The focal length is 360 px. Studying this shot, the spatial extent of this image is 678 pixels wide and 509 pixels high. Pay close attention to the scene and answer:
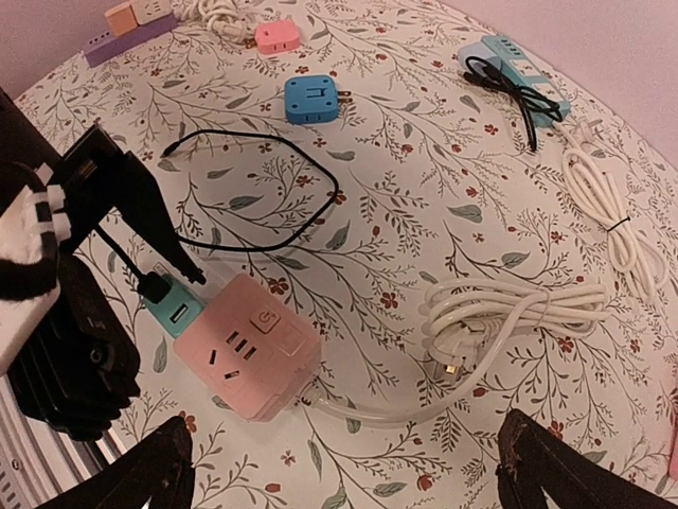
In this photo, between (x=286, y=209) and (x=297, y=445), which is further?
(x=286, y=209)

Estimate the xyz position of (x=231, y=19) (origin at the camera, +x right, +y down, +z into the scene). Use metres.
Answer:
(-0.156, -0.332, 0.427)

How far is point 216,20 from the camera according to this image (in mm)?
417

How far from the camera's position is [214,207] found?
1.034 feet

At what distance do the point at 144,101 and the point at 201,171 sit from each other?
0.164 meters

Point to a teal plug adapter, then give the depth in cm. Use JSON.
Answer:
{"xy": [175, 310], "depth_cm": 19.2}

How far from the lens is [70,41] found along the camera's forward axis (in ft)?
1.497

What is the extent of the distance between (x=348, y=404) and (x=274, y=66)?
1.279 feet

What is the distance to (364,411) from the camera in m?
0.244

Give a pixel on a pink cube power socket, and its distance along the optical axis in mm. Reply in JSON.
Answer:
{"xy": [249, 355], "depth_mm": 172}

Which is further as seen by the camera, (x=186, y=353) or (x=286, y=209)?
(x=286, y=209)

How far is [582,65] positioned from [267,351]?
1.859 ft

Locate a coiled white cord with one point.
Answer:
(519, 312)

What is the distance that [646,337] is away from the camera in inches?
10.42

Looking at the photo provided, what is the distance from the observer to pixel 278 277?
287mm

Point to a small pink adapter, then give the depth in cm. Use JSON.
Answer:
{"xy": [278, 35], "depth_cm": 41.7}

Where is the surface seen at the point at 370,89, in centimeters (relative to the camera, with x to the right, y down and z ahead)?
(3.4, -18.8, 38.9)

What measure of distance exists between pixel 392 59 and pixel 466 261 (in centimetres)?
28.7

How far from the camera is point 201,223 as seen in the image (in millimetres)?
308

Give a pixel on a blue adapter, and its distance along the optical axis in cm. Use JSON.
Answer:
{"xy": [313, 98], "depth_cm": 35.8}

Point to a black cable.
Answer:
(284, 245)

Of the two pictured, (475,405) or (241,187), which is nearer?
(475,405)

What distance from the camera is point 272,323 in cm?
17.8
